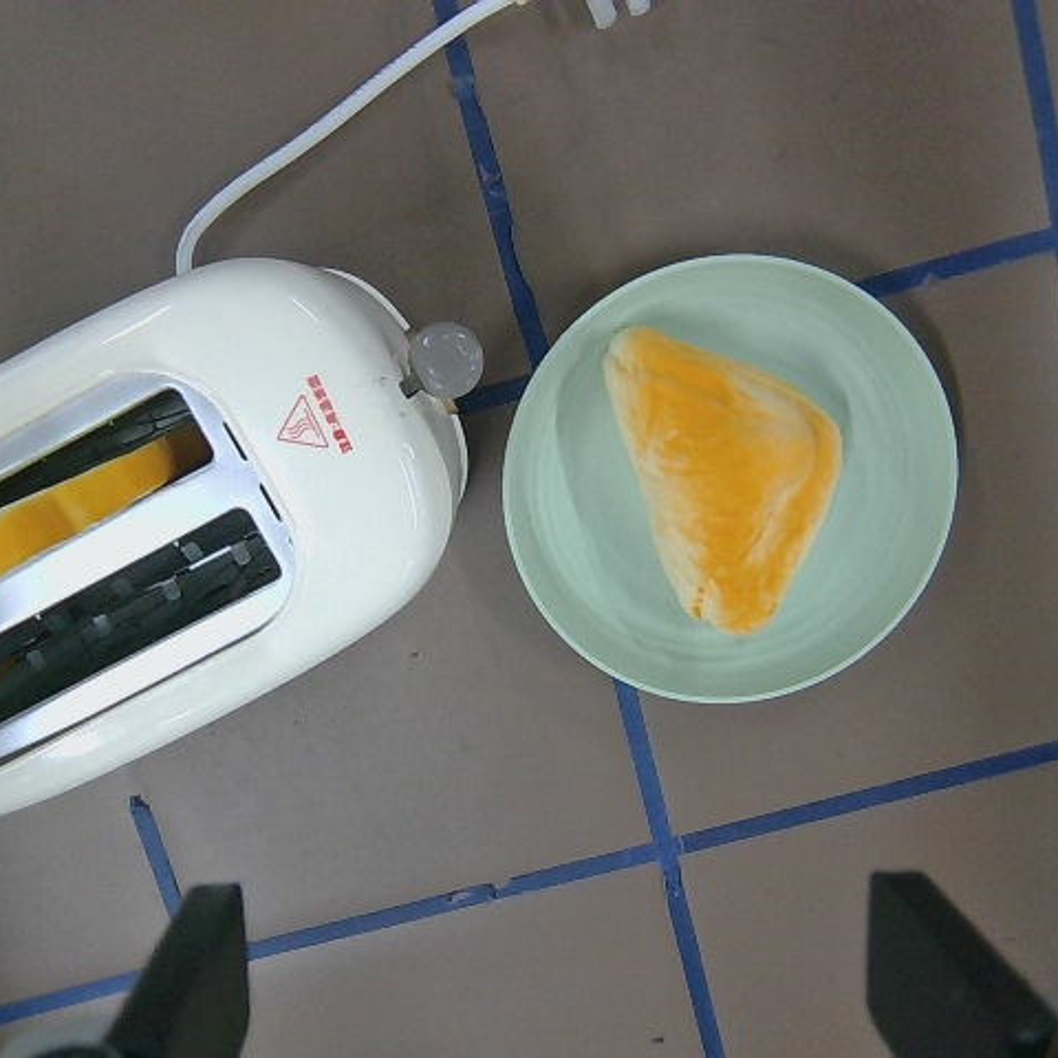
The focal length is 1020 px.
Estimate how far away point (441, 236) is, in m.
0.452
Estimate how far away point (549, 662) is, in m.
0.488
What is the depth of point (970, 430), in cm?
46.6
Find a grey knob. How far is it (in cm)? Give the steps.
Location: (448, 353)
Edge pixels: (408, 357), (483, 363)
Span in pixels = √((483 − 408)² + (363 − 357)²) = 75 px
Real span ≈ 2.4 cm
Depth = focal length × real span / span in pixels = 1020 × 2.4 / 75 = 32.6 cm
